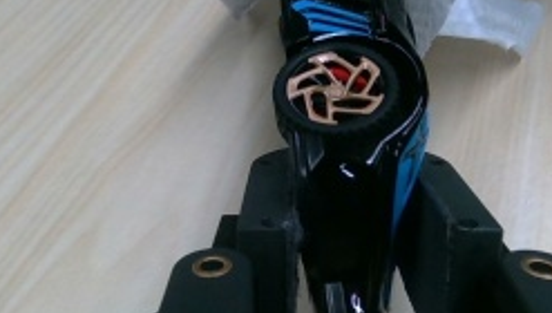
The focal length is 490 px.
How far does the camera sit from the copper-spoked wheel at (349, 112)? Estimated at 70 millimeters.
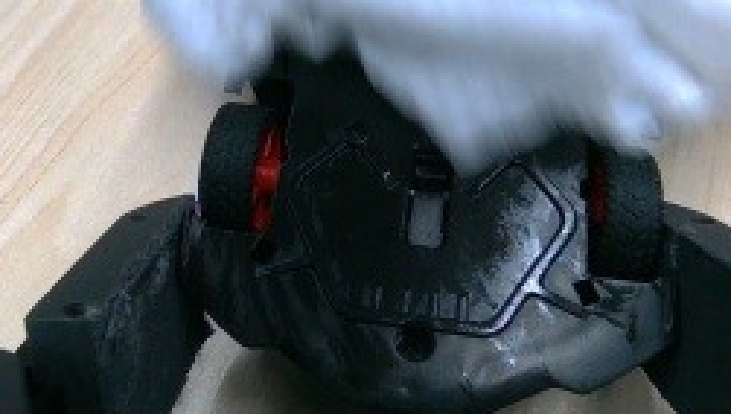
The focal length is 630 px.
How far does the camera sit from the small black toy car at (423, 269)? Estimated at 78 millimeters.
